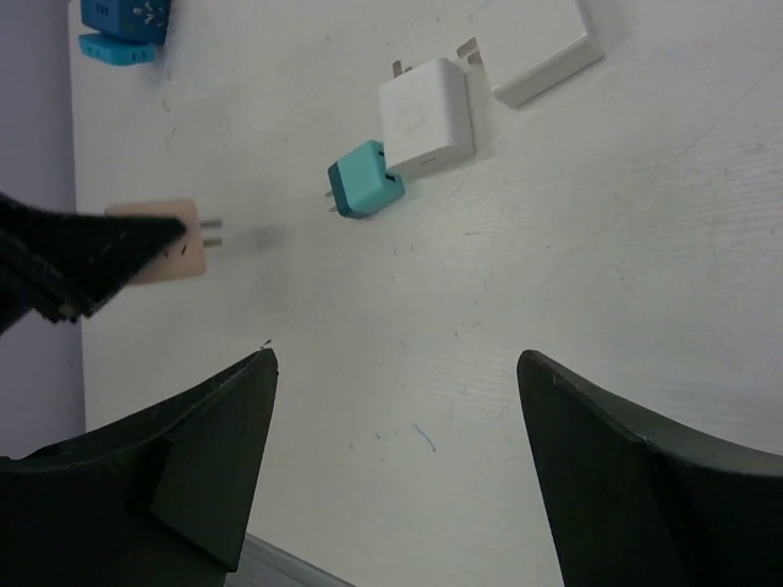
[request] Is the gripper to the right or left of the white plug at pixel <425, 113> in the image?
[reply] Left.
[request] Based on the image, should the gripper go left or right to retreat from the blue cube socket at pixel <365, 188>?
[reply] Right.
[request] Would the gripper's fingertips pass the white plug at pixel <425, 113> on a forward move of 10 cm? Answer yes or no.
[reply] No.
